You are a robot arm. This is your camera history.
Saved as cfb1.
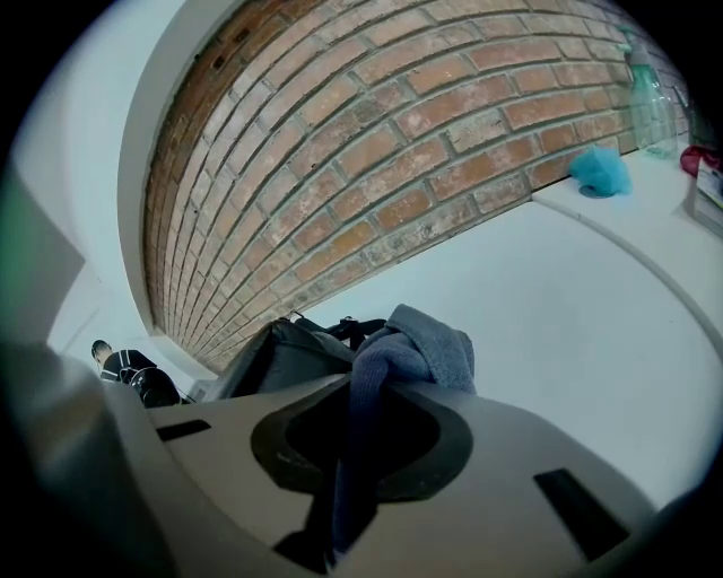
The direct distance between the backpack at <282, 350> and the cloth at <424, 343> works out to 0.112 m.
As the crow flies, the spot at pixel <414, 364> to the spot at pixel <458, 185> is 0.314 m.
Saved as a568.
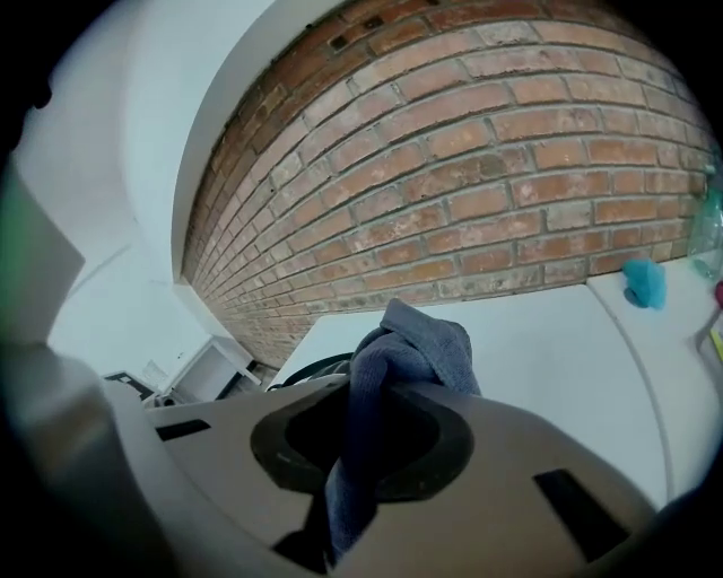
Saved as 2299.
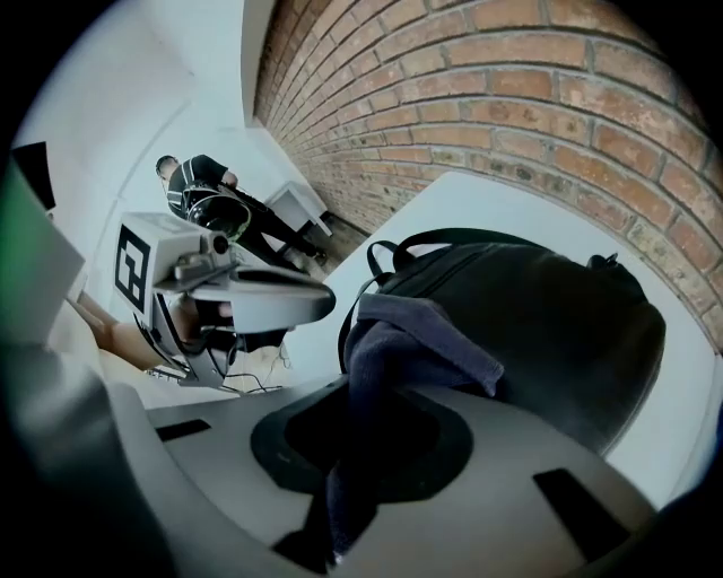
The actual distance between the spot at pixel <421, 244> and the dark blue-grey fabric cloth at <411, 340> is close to 0.247 m.
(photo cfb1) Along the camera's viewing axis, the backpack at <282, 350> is 0.132 m out.
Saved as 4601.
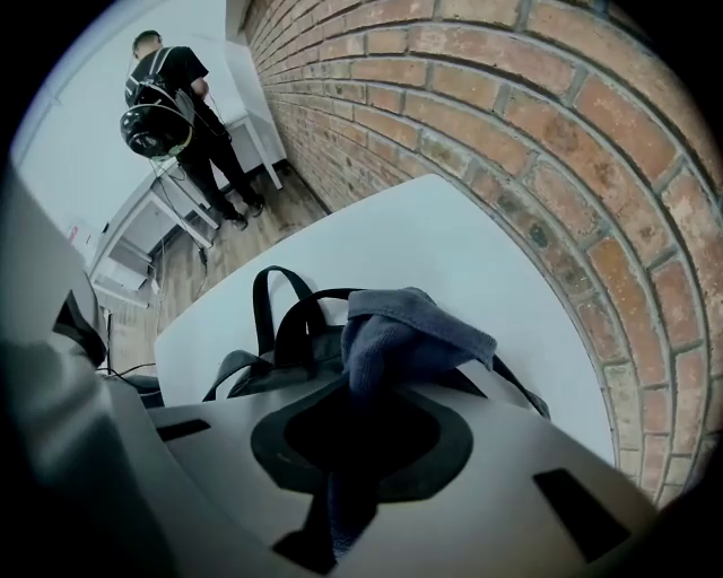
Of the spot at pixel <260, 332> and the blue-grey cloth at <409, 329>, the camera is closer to the blue-grey cloth at <409, 329>.
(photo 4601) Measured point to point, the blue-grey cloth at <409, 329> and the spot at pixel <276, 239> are 1.358 m apart.
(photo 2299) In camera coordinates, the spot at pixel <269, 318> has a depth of 0.110 m.
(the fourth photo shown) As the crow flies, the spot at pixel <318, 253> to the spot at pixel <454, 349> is 0.182 m.
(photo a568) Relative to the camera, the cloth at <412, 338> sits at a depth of 0.099 m.
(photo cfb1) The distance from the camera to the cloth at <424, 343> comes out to 0.098 m.
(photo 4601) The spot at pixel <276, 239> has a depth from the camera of 1.192 m.
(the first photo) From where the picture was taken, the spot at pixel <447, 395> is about 0.072 m away.
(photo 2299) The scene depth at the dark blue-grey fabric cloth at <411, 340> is 0.097 m.
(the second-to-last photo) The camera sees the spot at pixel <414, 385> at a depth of 0.084 m.
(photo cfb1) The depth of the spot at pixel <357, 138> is 0.233 m.
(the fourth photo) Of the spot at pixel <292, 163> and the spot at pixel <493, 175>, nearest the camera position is the spot at pixel <493, 175>.
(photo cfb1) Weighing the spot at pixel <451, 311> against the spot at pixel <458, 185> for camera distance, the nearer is the spot at pixel <451, 311>.
